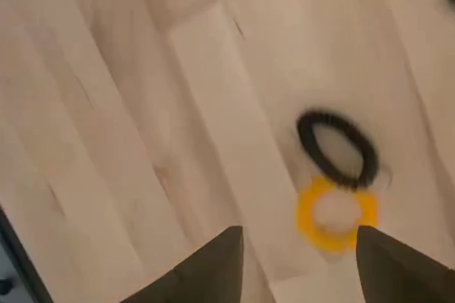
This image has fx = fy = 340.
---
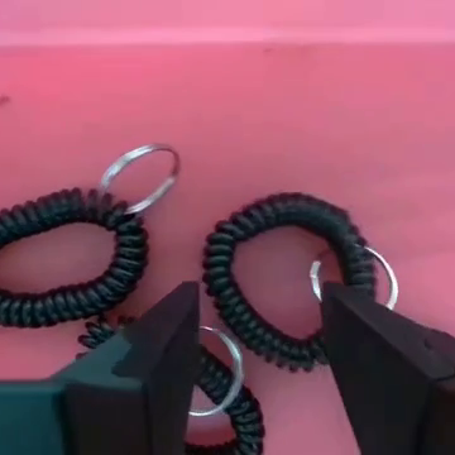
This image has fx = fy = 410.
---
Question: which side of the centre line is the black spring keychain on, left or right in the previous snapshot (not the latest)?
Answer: Right

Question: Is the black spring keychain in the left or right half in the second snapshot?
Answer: Left

